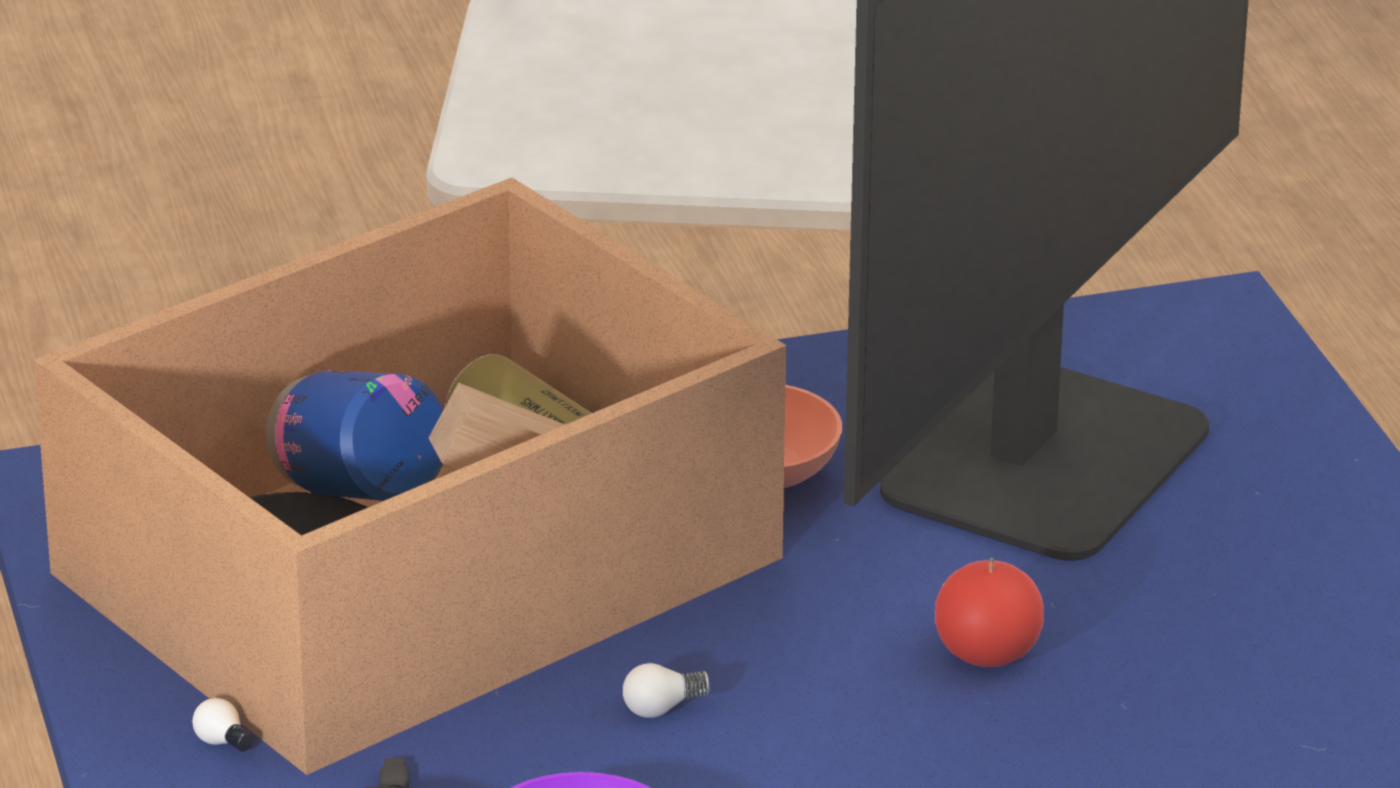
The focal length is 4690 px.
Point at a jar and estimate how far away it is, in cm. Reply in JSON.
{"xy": [355, 434], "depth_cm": 311.4}
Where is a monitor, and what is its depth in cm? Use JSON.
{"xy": [1003, 235], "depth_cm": 313.5}
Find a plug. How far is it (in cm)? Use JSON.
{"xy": [394, 773], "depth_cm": 298.2}
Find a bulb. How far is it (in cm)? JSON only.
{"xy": [221, 725], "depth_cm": 301.0}
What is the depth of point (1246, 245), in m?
5.016
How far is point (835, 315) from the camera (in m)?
4.884
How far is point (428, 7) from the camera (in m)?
5.486
